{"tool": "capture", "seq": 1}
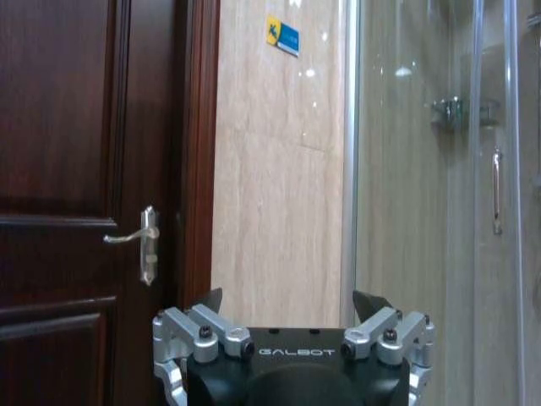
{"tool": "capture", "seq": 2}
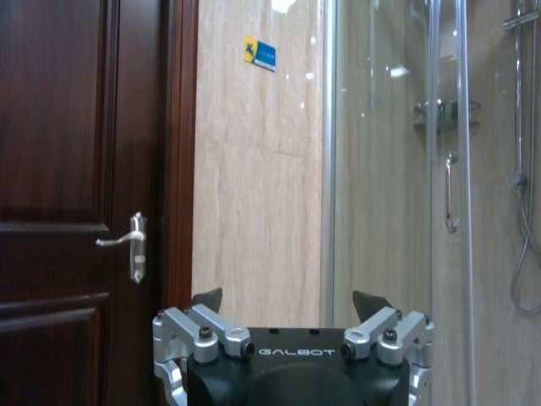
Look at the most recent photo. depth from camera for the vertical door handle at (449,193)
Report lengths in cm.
69.1 centimetres
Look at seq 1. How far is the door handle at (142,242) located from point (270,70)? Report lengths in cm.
48.7 centimetres
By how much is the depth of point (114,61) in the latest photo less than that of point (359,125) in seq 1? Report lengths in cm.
23.4 centimetres
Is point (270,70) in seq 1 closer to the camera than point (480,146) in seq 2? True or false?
true
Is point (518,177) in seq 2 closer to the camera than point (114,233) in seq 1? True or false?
false
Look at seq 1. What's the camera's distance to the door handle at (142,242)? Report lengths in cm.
66.0 centimetres
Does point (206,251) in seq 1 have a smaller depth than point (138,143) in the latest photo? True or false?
true
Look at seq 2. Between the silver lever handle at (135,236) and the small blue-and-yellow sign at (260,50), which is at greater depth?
the small blue-and-yellow sign
